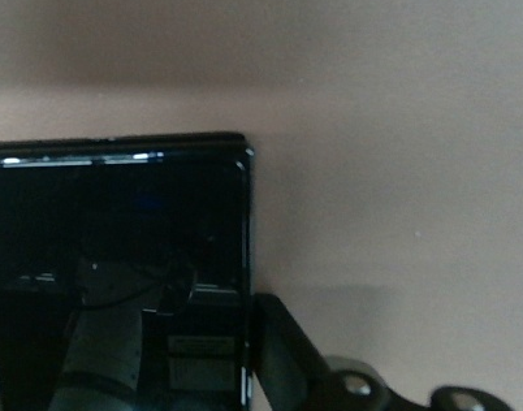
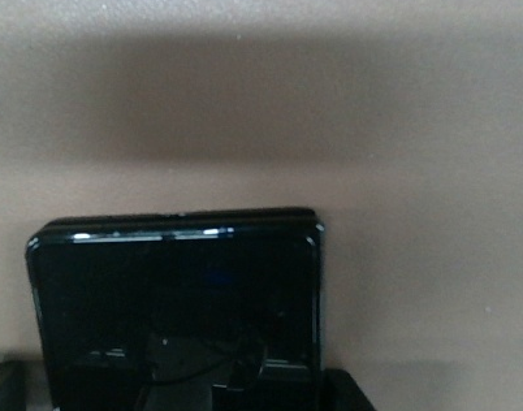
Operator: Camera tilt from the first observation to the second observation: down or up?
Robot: up
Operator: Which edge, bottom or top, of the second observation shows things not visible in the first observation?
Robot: top
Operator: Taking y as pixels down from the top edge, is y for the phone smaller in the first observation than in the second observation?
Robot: yes
